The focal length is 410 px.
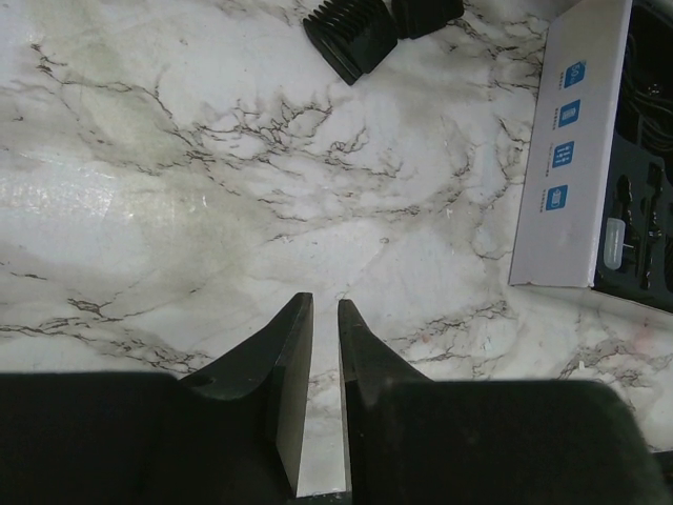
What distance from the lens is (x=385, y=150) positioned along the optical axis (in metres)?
0.256

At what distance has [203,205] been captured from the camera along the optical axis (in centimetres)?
21.5

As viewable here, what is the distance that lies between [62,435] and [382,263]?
0.747 feet

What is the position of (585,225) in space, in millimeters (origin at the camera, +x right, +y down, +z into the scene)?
(145, -19, 240)

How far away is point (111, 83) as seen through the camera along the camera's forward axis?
0.660ft

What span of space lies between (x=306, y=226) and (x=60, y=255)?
12.2 centimetres

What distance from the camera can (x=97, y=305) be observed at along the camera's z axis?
0.196 m

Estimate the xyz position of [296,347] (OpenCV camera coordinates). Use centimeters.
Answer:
(-1.1, 2.2, 10.2)

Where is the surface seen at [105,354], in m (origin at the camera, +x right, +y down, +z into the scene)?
(-0.112, 0.046, 0.197)

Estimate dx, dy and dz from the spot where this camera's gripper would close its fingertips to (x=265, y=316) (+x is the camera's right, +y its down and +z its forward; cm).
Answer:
(-3.4, 1.3, 7.7)

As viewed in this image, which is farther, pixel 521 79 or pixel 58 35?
pixel 521 79

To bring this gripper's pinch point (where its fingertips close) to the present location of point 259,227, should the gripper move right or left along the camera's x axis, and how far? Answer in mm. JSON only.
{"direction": "left", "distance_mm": 37}

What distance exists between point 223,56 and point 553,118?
0.221 m

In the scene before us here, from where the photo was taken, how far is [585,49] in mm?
271

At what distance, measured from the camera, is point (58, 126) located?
192mm

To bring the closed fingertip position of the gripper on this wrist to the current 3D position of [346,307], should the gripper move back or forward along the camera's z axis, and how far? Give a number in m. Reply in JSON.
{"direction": "back", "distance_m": 0.018}

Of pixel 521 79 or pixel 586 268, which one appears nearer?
pixel 586 268

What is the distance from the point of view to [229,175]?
8.70 inches

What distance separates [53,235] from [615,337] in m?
0.390

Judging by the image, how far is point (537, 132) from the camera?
0.970 ft

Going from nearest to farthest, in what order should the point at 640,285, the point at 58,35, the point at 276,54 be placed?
the point at 58,35 → the point at 276,54 → the point at 640,285

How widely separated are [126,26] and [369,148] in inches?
5.63

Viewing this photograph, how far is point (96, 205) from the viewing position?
0.646 ft

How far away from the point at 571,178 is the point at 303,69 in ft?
0.584

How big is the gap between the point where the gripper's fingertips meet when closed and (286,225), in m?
0.093

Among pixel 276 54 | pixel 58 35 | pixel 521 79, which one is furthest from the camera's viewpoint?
pixel 521 79
